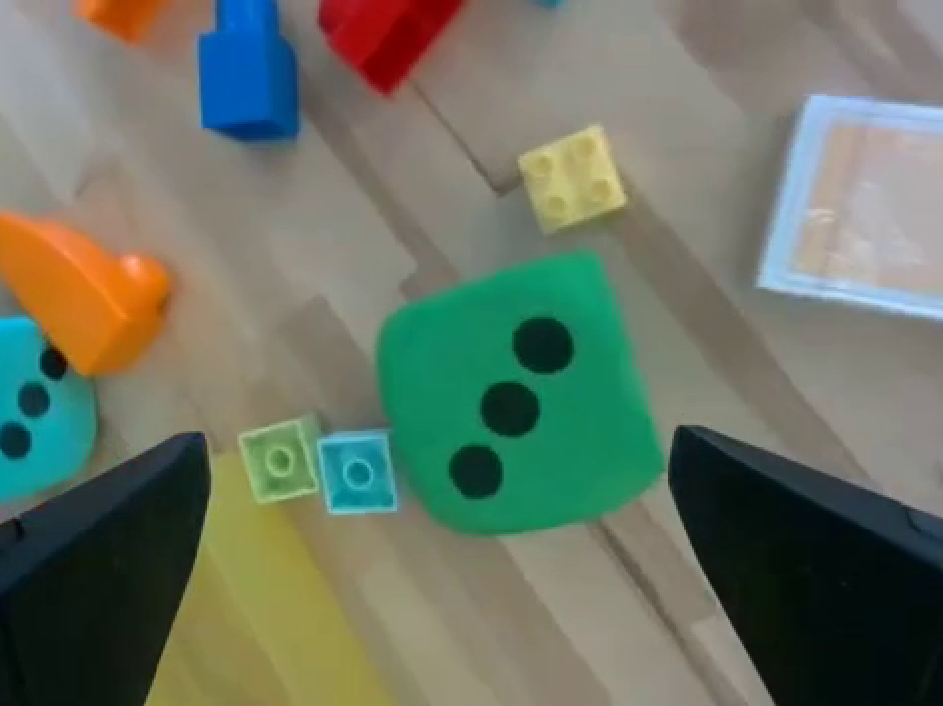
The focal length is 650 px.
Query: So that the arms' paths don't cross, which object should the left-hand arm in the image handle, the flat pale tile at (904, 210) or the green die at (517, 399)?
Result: the green die
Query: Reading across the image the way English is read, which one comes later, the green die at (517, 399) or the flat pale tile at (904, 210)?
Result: the flat pale tile
